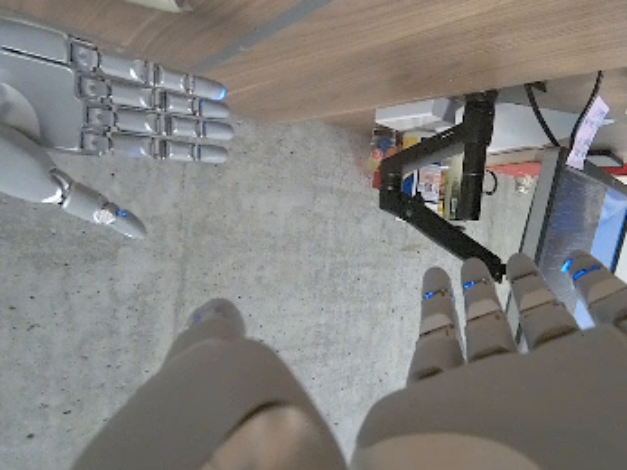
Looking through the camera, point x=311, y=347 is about 110.6 centimetres away.
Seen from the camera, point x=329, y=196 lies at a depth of 109.5 centimetres.
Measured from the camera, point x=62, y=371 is 81.8 centimetres away.
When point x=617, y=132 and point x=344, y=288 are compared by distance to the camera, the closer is point x=617, y=132.
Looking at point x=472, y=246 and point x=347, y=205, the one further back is point x=347, y=205.
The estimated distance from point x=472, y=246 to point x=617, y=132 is 36.0 centimetres.
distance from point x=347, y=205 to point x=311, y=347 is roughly 37.5 centimetres
